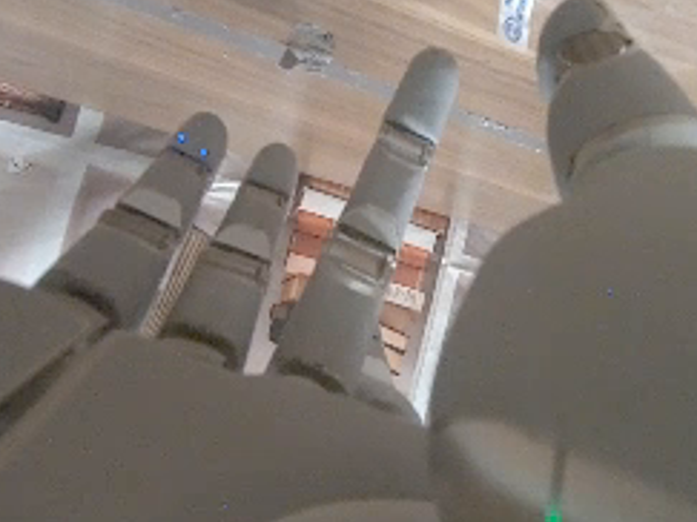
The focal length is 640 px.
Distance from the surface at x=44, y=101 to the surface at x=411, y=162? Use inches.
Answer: around 17.5 inches
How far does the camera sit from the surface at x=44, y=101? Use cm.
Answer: around 49.7 centimeters
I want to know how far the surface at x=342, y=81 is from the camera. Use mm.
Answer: around 269 millimeters
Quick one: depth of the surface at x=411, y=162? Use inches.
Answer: around 5.5 inches
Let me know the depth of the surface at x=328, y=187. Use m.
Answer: around 0.546 meters
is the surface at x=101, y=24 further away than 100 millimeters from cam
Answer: yes
